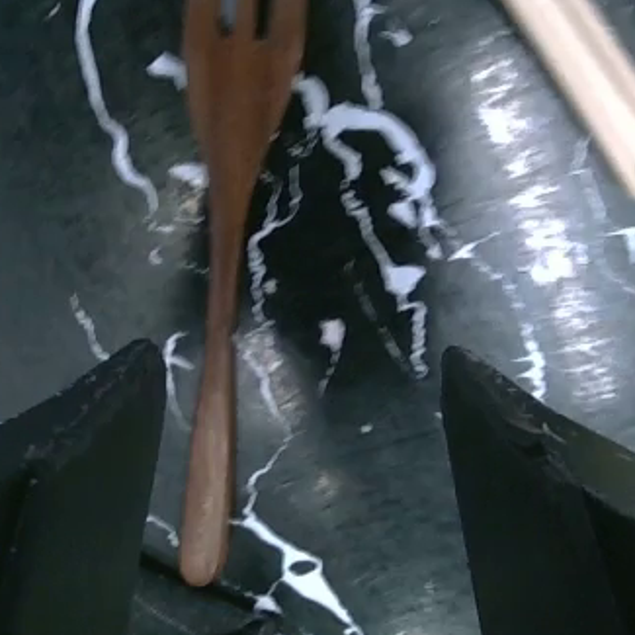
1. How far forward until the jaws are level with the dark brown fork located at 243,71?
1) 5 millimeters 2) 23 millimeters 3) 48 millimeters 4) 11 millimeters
3
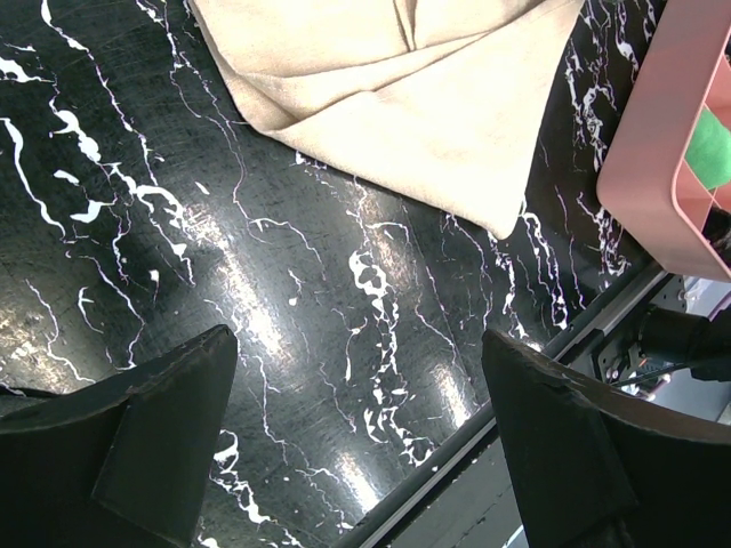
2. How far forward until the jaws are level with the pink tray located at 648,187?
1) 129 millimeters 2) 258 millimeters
2
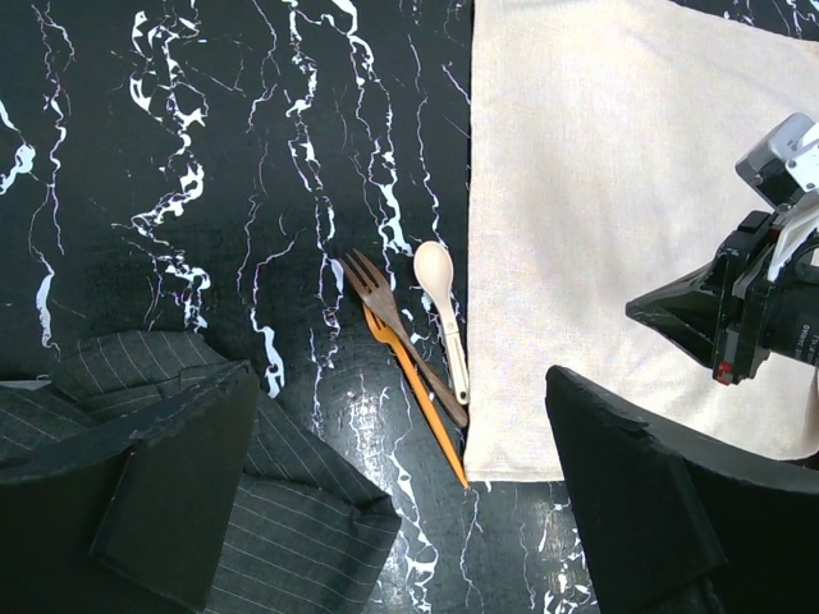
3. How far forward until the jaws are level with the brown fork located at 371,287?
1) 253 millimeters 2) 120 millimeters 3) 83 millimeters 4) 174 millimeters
4
